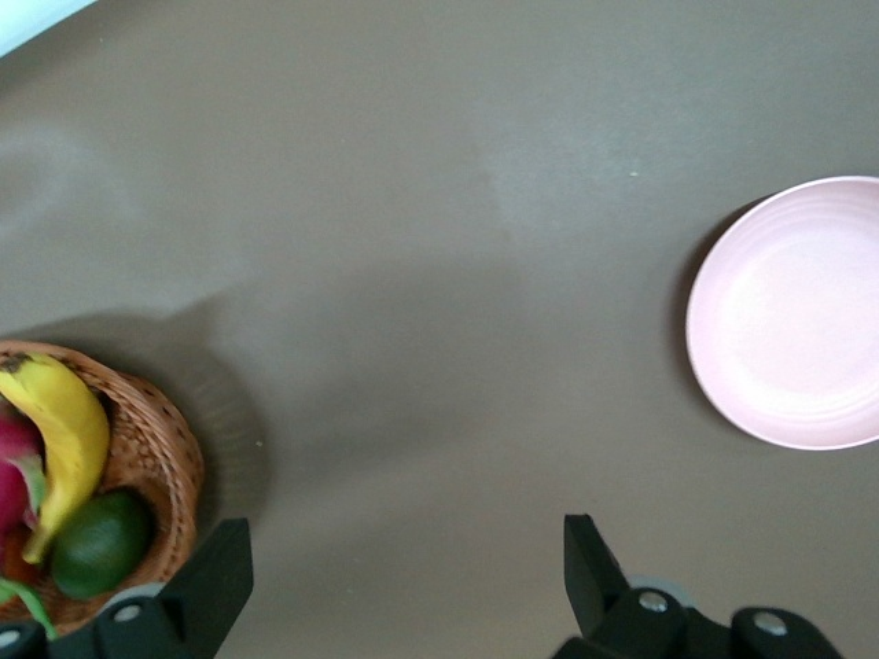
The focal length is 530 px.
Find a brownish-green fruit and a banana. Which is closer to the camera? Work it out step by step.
Brownish-green fruit: pixel (105, 538), depth ≈ 41.3 cm
Banana: pixel (47, 391), depth ≈ 34.8 cm
Compare the depths: 34.8 < 41.3
Closer: banana
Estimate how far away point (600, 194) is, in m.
0.398
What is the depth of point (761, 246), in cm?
38.8
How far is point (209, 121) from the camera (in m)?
0.412
